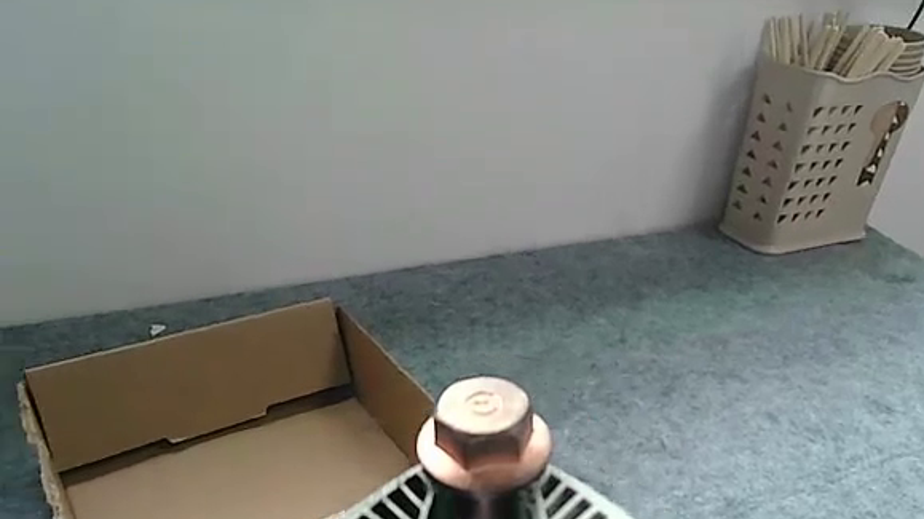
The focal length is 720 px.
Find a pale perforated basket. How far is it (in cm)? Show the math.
Pixel: (824, 133)
Endpoints: (799, 249), (840, 77)
Apparent size = sqrt((840 - 799)^2 + (249 - 77)^2) = 177 px
Real size ≈ 15.1 cm
Distance = focal length * real size / apparent size = 720 * 15.1 / 177 = 61.4 cm
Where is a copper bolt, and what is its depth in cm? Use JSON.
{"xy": [484, 444], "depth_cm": 11.1}
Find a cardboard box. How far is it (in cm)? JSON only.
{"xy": [200, 449], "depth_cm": 36.6}
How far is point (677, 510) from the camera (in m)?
0.368
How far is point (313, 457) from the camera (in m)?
0.370
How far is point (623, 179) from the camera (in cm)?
61.7
